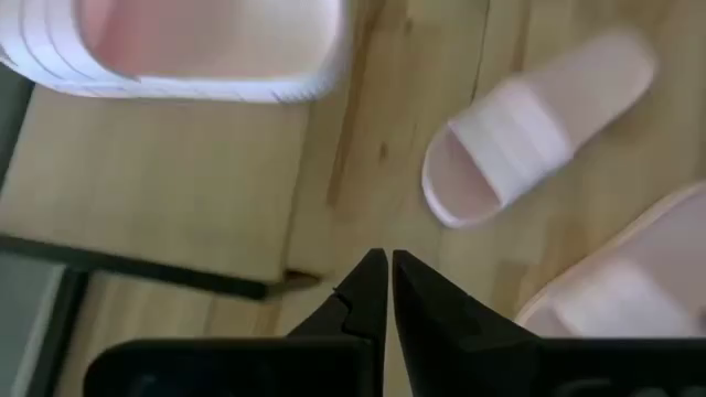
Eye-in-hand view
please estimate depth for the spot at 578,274 34 cm
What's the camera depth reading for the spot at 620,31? 40 cm
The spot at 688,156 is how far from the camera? 36 cm
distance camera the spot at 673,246 35 cm
